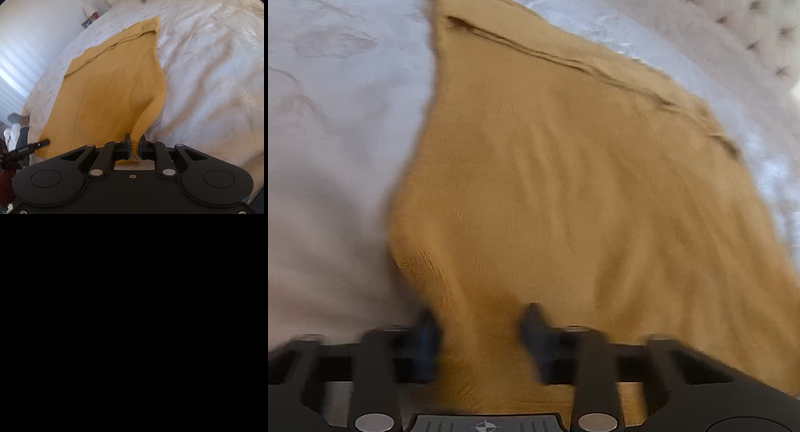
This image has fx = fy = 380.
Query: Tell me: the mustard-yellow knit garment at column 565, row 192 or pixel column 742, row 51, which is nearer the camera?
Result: the mustard-yellow knit garment at column 565, row 192
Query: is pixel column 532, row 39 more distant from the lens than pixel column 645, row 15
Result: no
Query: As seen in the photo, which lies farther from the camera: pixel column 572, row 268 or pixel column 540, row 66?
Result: pixel column 540, row 66
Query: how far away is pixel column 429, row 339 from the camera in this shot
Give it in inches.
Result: 3.9 in
